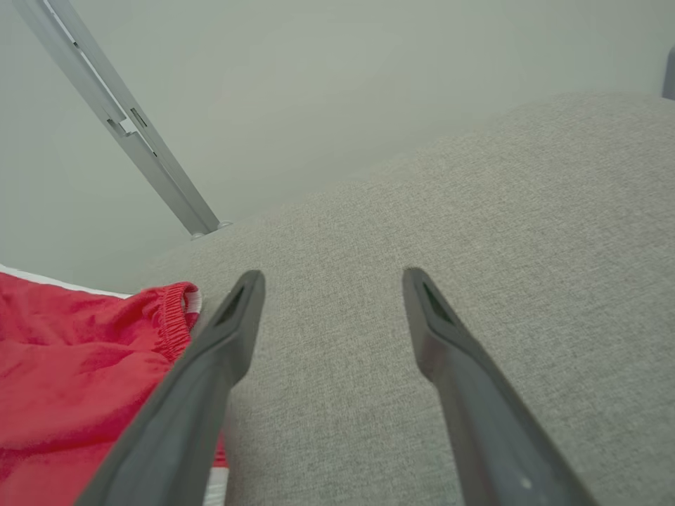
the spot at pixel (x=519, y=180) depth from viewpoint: 0.27 m
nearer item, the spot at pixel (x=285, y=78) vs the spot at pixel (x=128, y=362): The spot at pixel (x=128, y=362)
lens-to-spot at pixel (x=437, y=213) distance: 0.27 m
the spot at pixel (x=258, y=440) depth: 0.18 m
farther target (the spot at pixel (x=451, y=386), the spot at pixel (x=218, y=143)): The spot at pixel (x=218, y=143)
